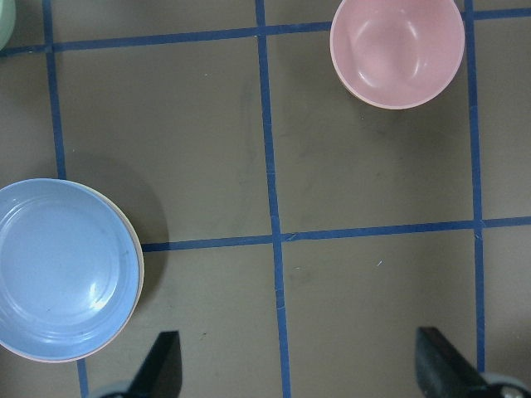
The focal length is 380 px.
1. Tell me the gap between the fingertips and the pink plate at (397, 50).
roughly 378 mm
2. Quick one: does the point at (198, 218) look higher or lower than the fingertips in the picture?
higher
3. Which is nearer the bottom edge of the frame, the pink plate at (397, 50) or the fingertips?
the fingertips
